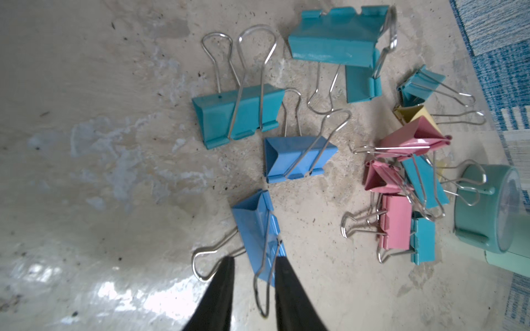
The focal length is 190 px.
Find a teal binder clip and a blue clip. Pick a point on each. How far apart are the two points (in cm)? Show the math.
Teal binder clip: pixel (232, 113), depth: about 9.9 cm
Blue clip: pixel (424, 228), depth: about 20.7 cm
Difference in the image plane: about 22.2 cm
Depth difference = 20.7 - 9.9 = 10.8 cm
Total distance = sqrt(difference in the image plane^2 + depth difference^2) = sqrt(22.2^2 + 10.8^2) = 24.7 cm
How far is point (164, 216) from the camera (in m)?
0.10
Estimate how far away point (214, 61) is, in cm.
10.8
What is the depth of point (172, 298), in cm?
10.5
